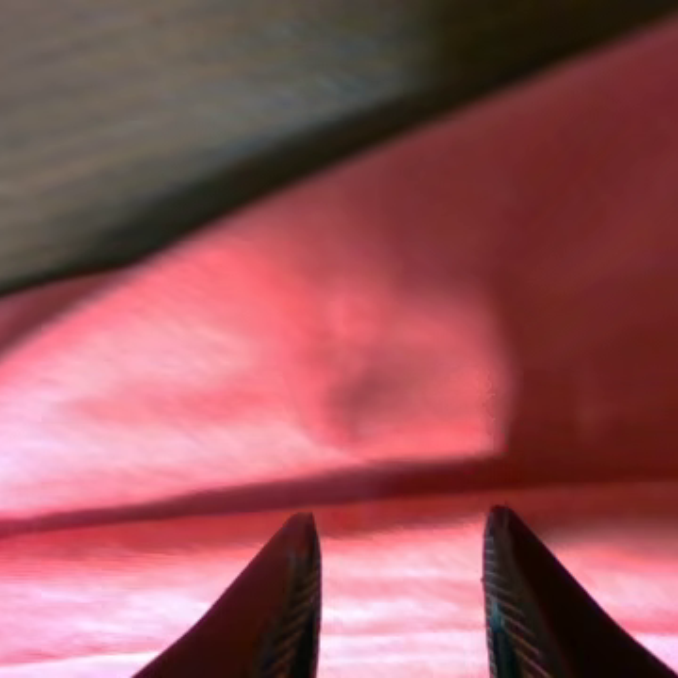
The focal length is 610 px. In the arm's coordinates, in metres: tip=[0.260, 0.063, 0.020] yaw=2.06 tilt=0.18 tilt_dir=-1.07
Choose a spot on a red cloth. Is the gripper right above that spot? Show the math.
Red cloth: pixel (622, 313)
Spot straight below the gripper: (425, 448)
Error right in the picture ~ 0.033 m
Error up in the picture ~ 0.031 m
Picture right, in the arm's axes = (cos(yaw), sin(yaw)) = (cos(2.06), sin(2.06)) = (-0.470, 0.883)
Picture up, in the arm's axes = (-sin(yaw), cos(yaw)) = (-0.883, -0.470)
Move = error right * picture right + error up * picture up = 0.033 * (-0.470, 0.883) + 0.031 * (-0.883, -0.470) = (-0.043, 0.015) m
Goal = tip + move = (0.260, 0.063) + (-0.043, 0.015) = (0.217, 0.078) m
Length of the move = sqrt((-0.043)**2 + 0.015**2) = 0.046 m
Lined up (within 0.02 m)? 0.046 >= 0.02, so no
